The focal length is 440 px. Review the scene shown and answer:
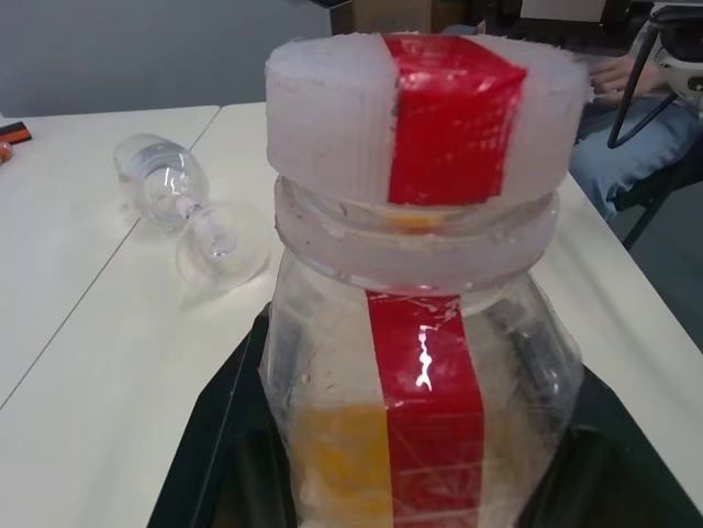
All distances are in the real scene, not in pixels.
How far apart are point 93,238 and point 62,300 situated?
3.12 inches

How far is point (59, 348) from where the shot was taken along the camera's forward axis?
28.3 centimetres

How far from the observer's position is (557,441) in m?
0.062

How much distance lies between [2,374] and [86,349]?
5.0cm

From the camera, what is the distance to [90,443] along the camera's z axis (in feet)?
0.752

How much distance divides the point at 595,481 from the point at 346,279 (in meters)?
0.046

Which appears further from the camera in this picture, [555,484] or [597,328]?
[597,328]

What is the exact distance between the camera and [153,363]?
267mm

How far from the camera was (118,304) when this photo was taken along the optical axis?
31.1 cm

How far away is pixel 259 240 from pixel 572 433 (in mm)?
311

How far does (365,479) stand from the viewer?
6.0cm

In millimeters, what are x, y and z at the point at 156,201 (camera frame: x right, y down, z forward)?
(-156, -50, 344)

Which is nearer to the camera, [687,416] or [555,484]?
[555,484]

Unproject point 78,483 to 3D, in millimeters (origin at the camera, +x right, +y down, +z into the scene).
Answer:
(-137, 109, 213)

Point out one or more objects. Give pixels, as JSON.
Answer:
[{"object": "wine glass", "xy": [190, 216]}]

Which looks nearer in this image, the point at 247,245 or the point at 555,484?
the point at 555,484

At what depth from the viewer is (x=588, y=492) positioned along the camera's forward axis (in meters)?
0.062

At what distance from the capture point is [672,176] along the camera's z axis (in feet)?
3.002
